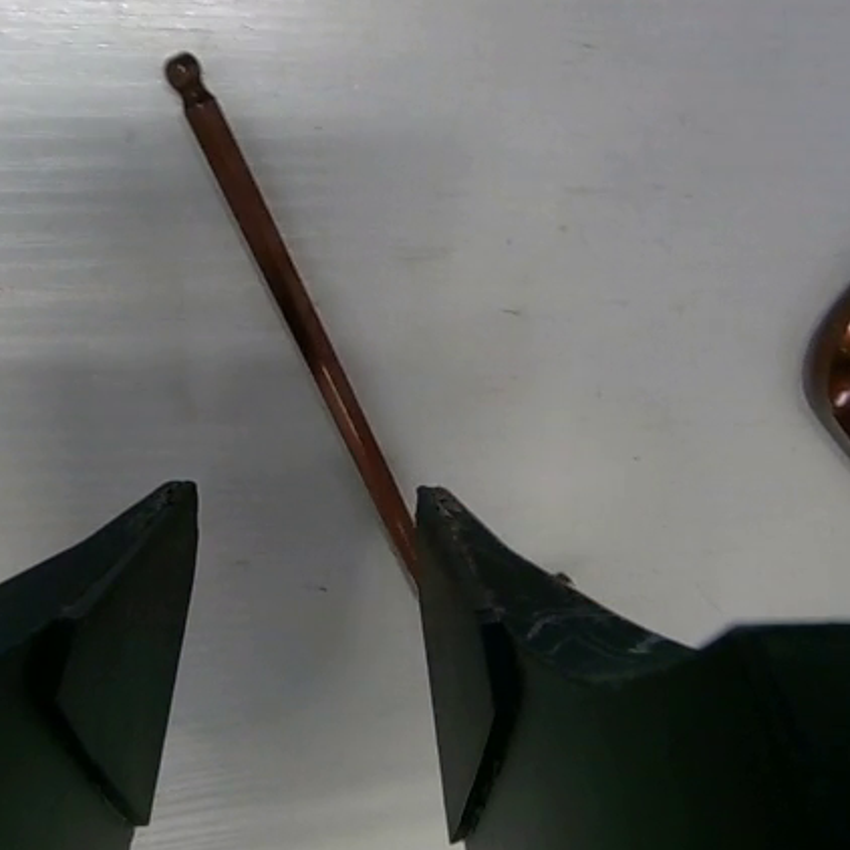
One statement says the thin coppery L-shaped hex key @ (x=182, y=73) is right of the image centre; another says it is left. Which should be accepted, the first or the second? Answer: the second
If the thin coppery L-shaped hex key @ (x=182, y=73) were nudged away from the picture's centre line, which way would it travel, left or right? Answer: left
